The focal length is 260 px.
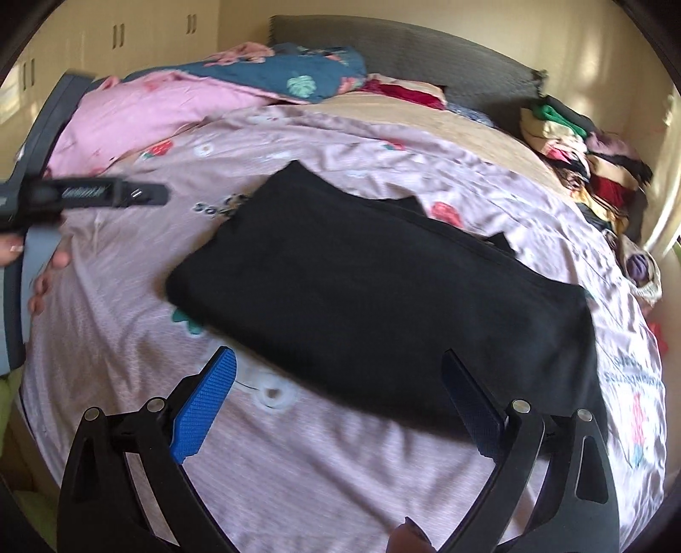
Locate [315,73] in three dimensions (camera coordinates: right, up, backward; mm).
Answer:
(-90, 794, -776)

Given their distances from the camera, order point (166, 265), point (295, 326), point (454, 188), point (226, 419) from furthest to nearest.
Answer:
point (454, 188) > point (166, 265) > point (295, 326) > point (226, 419)

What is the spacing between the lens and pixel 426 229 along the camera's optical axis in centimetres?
27.3

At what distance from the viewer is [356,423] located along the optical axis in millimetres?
148

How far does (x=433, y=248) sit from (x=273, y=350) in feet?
0.589

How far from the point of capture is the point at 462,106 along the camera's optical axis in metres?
1.365

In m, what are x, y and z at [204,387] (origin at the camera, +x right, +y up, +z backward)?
(-0.048, -0.039, -0.079)

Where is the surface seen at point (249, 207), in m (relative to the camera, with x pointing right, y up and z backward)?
(-0.088, 0.072, -0.244)

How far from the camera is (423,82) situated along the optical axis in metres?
1.316

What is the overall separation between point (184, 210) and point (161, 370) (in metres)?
0.207

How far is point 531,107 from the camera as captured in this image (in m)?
1.136

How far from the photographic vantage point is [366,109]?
33.12 inches

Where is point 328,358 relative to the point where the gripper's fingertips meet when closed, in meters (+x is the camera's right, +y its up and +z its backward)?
(-0.008, -0.017, -0.042)

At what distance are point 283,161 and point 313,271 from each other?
0.838 ft

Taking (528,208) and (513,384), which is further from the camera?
(528,208)

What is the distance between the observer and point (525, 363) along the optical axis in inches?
6.74

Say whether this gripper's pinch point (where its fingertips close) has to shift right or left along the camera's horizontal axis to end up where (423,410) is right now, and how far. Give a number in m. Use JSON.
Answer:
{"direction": "right", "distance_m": 0.056}

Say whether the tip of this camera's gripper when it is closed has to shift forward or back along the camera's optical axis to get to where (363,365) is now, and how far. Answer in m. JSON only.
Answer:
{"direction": "forward", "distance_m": 0.039}

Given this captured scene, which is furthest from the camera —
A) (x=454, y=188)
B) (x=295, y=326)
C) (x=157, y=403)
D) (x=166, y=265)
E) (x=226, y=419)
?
(x=454, y=188)

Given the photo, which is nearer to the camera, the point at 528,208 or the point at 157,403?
the point at 157,403

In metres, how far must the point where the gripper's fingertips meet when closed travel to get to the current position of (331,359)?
0.045

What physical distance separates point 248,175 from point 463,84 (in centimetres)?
180.2

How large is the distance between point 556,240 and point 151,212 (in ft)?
2.159

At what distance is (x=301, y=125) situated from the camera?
0.498 m

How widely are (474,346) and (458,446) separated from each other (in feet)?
0.254

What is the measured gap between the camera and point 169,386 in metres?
0.143

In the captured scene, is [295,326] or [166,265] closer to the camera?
[295,326]
